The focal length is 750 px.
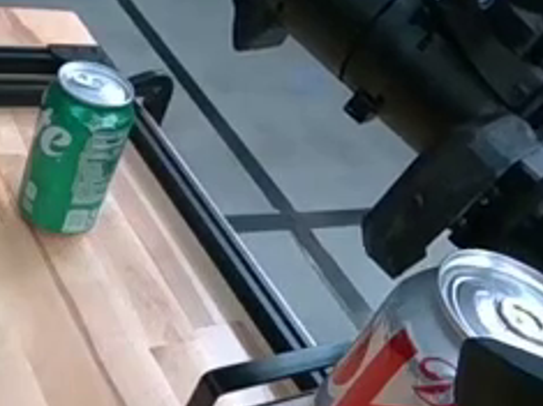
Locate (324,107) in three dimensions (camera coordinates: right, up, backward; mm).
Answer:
(178, 346, -2834)

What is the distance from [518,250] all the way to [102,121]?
312 millimetres

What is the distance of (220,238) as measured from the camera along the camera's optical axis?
0.62 m

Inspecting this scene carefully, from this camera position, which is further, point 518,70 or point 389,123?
point 389,123

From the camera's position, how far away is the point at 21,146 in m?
0.62

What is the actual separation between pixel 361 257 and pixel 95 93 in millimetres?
1731

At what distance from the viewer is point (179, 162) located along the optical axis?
676 mm

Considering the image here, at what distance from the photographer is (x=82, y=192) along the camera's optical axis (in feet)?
1.74

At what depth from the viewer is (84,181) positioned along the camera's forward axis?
0.52m

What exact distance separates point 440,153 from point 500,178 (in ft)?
0.08

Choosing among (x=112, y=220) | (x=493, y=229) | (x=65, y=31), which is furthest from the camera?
(x=65, y=31)

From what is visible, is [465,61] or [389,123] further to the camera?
[389,123]

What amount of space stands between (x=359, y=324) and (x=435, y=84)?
1.70 metres

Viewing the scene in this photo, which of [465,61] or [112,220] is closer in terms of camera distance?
[465,61]

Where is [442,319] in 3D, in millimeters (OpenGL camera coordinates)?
(45, -32, -214)

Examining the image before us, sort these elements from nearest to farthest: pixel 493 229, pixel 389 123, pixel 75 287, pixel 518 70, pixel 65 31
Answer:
pixel 493 229, pixel 518 70, pixel 389 123, pixel 75 287, pixel 65 31

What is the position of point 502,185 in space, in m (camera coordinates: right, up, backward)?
(0.070, 0.005, -0.250)

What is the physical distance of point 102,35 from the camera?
259.2cm

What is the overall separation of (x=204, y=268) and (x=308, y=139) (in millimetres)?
2024

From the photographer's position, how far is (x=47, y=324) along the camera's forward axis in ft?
1.60

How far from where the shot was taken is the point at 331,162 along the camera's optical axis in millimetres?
2531

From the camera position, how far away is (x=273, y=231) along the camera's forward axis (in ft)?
6.93

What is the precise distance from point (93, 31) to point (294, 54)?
2.840 ft
